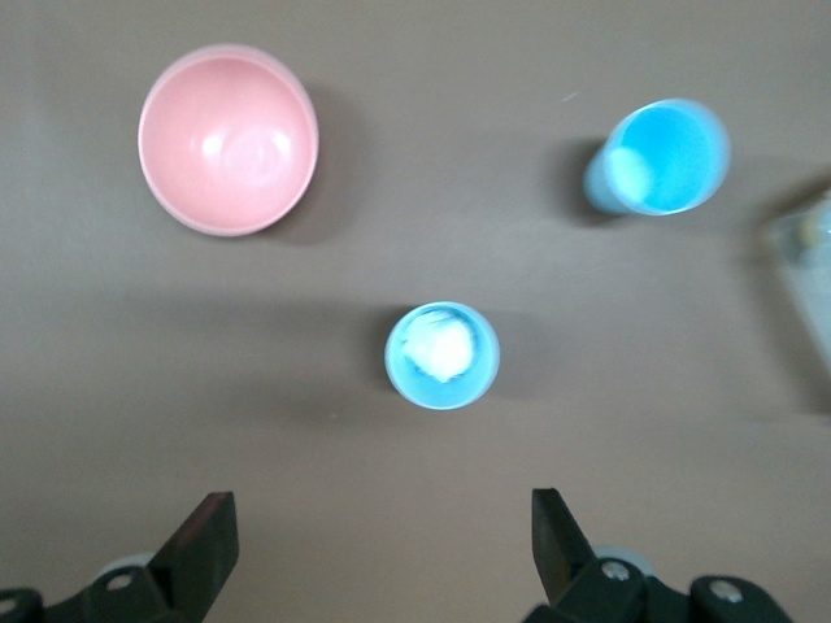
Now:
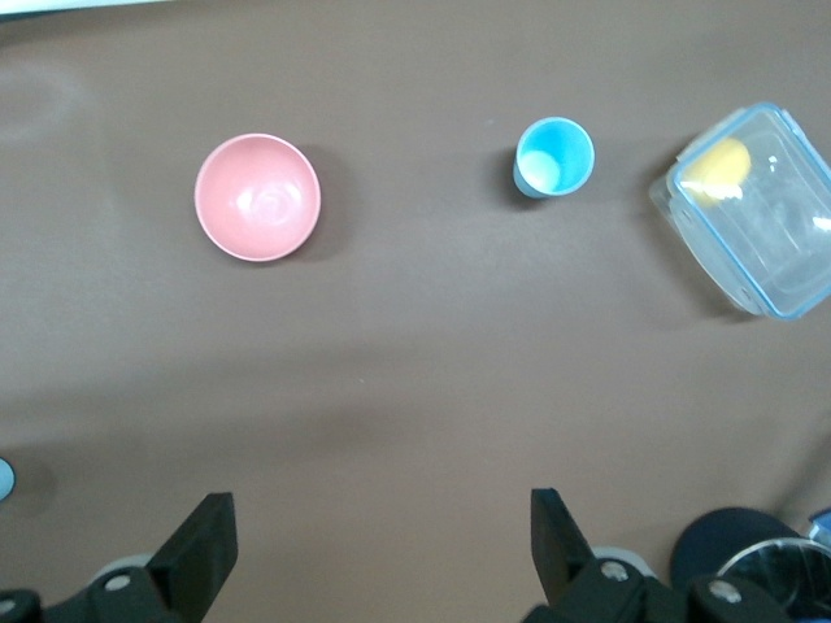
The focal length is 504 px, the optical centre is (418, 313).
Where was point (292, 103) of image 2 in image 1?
[303, 21]
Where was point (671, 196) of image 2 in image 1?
[812, 245]
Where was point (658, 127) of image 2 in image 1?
[798, 145]
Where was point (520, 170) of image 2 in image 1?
[603, 170]
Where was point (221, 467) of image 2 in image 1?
[128, 495]
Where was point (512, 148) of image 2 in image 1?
[596, 138]
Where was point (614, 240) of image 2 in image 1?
[706, 289]
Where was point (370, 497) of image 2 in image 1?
[319, 568]
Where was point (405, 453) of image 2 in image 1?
[375, 520]
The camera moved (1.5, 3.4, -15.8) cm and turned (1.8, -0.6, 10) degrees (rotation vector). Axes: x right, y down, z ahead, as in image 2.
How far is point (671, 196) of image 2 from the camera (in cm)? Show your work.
In image 1: (812, 245)
Lens distortion: small
With the camera's turn undone = (812, 245) rotated by (-1.8, 0.6, -10) degrees = (802, 193)
Parallax in x = 802 - 671 = 131 px
Pixels from centre = 802 - 418 = 384 px
Depth = (focal length * move right - pixels from centre * move ahead) / parallax = (504 * 1.5 - 384 * (-15.8)) / 131 = (756 - (-6067.2)) / 131 = 6823.2 / 131 = 52.1 cm
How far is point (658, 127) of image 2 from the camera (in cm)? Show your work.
In image 1: (798, 145)
Lens distortion: small
With the camera's turn undone = (798, 145) rotated by (-1.8, 0.6, -10) degrees = (768, 98)
Parallax in x = 768 - 658 = 110 px
Pixels from centre = 768 - 418 = 350 px
Depth = (focal length * move right - pixels from centre * move ahead) / parallax = (504 * 1.5 - 350 * (-15.8)) / 110 = (756 - (-5530)) / 110 = 6286 / 110 = 57.1 cm
